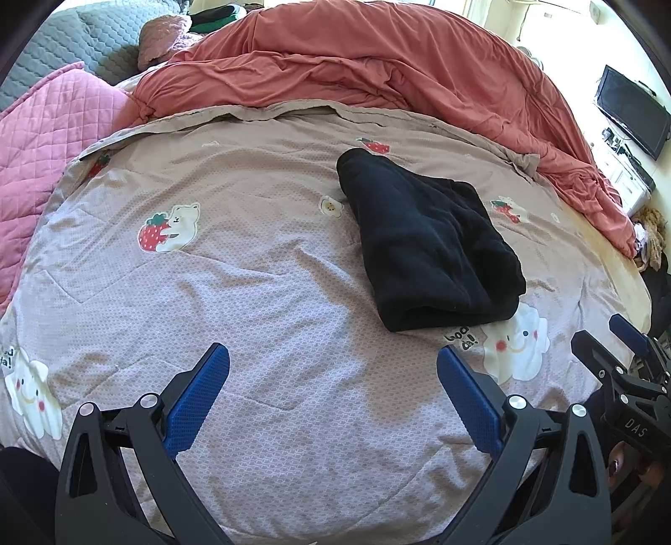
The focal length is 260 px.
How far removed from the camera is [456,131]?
53.2cm

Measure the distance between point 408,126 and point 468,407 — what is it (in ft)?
2.07

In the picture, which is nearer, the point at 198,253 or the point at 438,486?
the point at 438,486

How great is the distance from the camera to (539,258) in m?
0.35

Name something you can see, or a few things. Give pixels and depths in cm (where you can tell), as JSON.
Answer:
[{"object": "TV", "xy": [633, 112]}, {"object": "patterned grey bedspread", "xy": [250, 285], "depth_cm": 24.8}, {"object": "black garment", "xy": [427, 246], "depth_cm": 23.0}]

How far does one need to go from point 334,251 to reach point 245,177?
19.3 cm

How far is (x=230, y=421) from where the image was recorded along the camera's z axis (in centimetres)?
16.7

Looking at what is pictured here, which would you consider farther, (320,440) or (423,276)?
(423,276)

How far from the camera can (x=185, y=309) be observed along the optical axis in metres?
0.22

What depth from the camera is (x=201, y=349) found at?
0.661ft

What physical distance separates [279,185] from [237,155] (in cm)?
9.8

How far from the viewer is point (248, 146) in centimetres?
39.3

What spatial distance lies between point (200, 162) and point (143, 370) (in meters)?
0.32

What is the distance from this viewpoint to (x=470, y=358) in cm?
22.4

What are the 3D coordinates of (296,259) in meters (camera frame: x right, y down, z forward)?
(-0.039, -0.018, 0.273)

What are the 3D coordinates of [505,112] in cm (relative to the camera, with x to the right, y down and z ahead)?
(57.5, -54.9, 58.3)

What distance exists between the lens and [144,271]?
0.784 ft

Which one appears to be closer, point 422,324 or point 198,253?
point 422,324
